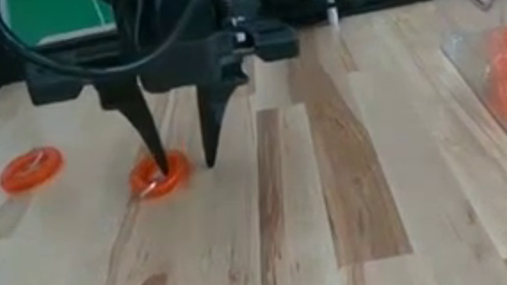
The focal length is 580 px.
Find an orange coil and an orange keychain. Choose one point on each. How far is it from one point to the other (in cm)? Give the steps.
Orange coil: pixel (150, 184), depth ≈ 43.8 cm
Orange keychain: pixel (32, 168), depth ≈ 50.1 cm
Offset across the image ≈ 12.1 cm
Depth offset = 50.1 - 43.8 = 6.3 cm
Straight-line distance = sqrt(offset across the image^2 + depth offset^2) = sqrt(12.1^2 + 6.3^2) = 13.6 cm
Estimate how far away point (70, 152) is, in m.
0.533
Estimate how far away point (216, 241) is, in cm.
37.6
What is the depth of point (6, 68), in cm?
72.7
